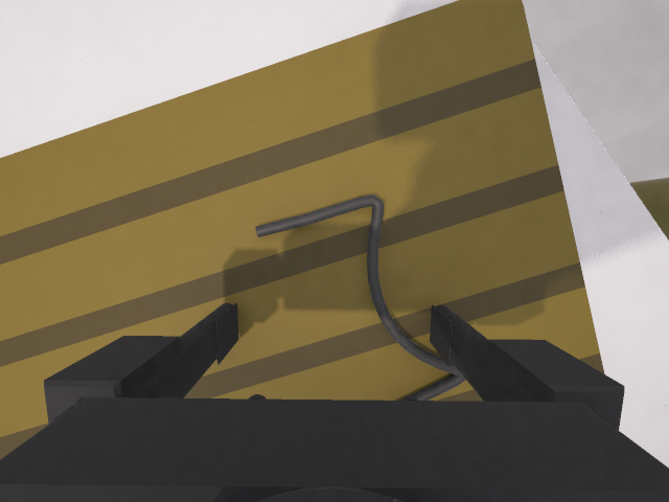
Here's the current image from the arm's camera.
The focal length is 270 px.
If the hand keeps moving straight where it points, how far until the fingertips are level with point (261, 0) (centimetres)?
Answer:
about 0.6 centimetres
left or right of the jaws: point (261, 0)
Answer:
left
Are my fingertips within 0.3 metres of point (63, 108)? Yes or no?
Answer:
yes
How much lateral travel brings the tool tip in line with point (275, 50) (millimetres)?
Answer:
29 millimetres left
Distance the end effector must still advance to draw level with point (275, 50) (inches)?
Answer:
about 0.2 inches
